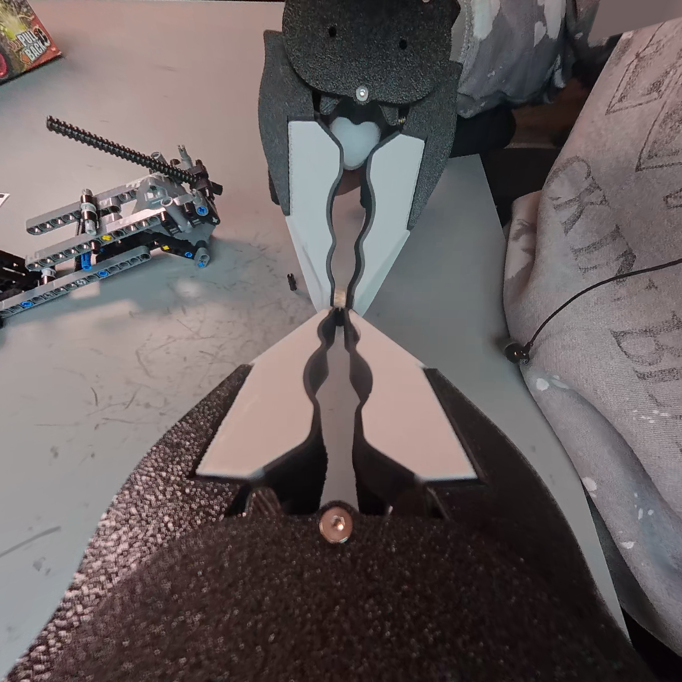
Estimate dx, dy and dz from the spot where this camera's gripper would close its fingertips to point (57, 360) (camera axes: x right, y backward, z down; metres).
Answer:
(-0.194, -0.043, 0.028)

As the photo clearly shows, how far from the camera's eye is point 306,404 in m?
0.082

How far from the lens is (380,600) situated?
43mm

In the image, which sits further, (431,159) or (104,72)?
(104,72)

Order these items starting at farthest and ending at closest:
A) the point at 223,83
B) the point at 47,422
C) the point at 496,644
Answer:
1. the point at 223,83
2. the point at 47,422
3. the point at 496,644

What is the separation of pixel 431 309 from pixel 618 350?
4.20 inches

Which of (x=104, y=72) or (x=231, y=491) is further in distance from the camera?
(x=104, y=72)

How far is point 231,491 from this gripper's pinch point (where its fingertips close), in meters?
0.106

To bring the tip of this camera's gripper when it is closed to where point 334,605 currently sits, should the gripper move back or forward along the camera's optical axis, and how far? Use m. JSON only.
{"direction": "back", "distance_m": 0.110}

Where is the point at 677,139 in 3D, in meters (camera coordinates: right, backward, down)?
(0.164, -0.139, -0.098)

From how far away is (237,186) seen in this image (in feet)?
0.891

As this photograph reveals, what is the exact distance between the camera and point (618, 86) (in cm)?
16.9

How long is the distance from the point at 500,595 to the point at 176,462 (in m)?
0.067

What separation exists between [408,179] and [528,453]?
0.173 m

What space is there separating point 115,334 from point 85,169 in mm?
197

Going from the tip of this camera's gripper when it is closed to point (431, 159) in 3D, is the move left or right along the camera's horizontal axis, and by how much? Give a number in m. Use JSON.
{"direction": "right", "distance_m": 0.044}

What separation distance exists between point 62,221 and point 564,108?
49.9 cm

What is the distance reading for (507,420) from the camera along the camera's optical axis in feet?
0.603

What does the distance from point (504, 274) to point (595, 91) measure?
122 mm

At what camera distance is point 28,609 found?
14.1cm

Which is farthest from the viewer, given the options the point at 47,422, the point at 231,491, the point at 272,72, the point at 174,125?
the point at 174,125

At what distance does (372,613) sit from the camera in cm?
4.2

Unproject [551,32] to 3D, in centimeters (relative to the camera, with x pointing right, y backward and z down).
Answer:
(17.1, -23.3, -25.1)

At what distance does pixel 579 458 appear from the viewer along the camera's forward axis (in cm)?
16.7

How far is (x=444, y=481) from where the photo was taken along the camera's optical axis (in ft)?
0.208

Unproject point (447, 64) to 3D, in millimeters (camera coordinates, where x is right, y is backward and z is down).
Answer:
(47, -126, -122)

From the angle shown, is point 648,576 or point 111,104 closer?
point 648,576
